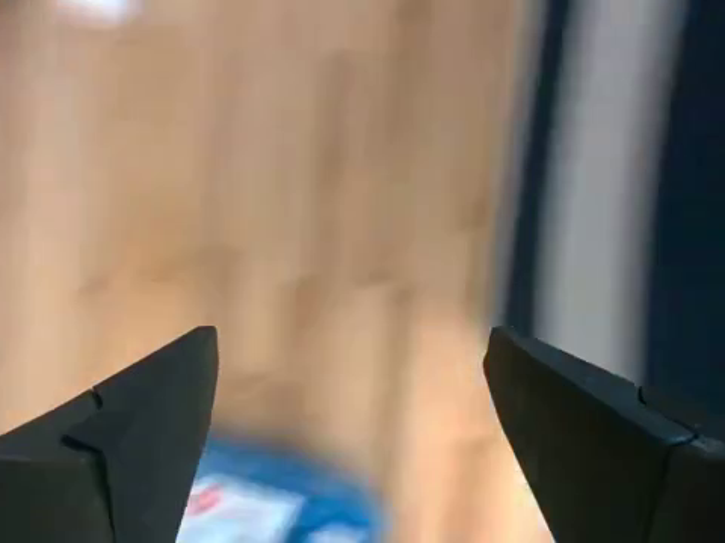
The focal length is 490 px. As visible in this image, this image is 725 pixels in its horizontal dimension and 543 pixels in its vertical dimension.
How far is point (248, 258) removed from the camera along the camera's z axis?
0.339 m

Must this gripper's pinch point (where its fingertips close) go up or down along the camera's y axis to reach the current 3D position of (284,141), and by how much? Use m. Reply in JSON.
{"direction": "up", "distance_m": 0.109}

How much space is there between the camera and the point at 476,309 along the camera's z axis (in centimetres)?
41.7

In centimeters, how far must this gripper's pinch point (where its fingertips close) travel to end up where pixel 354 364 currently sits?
27.6

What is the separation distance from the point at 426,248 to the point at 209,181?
17.2cm

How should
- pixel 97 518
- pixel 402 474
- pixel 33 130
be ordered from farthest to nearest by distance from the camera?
1. pixel 402 474
2. pixel 33 130
3. pixel 97 518

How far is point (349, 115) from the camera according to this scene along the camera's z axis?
353 millimetres

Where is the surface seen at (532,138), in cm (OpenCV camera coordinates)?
(12.7, -10.1, 38.4)

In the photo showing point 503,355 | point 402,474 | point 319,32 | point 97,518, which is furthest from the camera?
point 402,474

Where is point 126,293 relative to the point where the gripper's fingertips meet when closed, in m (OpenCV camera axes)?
(-0.156, -0.004, 0.201)

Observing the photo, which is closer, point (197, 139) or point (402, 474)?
point (197, 139)

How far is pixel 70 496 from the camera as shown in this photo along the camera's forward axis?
5.0 cm

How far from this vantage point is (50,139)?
283 millimetres

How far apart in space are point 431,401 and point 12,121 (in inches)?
14.09

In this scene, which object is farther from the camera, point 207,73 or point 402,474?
point 402,474

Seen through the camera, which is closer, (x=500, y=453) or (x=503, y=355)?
(x=503, y=355)

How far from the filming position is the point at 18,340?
29.0 centimetres

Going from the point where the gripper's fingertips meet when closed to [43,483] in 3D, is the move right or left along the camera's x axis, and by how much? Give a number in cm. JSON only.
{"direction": "left", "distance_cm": 3.2}

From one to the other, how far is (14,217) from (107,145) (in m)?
0.072

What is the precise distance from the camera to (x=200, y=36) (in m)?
0.308

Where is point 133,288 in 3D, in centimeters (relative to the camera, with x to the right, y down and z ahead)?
(-15.2, 1.1, 31.2)

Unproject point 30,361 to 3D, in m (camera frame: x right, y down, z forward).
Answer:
(-0.212, 0.058, 0.294)

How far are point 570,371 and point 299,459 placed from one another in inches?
12.83

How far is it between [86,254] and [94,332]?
5.2 centimetres

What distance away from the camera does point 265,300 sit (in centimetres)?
34.7

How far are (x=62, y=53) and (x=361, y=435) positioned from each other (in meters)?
0.337

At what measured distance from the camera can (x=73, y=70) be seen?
0.928ft
